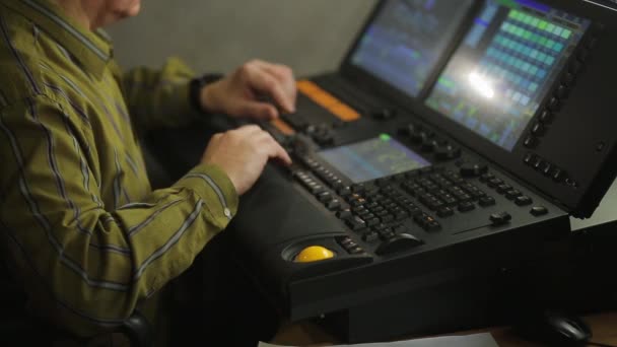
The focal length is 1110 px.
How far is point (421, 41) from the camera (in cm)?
200.3
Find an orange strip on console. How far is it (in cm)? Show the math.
Location: (328, 100)
Endpoints: (297, 81), (356, 120)
Span in pixels = √((356 − 297)² + (120 − 81)²) = 71 px
Real span ≈ 13.0 cm
Distance from the camera = focal length × real span ÷ span in pixels = 1110 × 13.0 ÷ 71 = 203.2 cm
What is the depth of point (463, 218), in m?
1.626
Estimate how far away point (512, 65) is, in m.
1.797
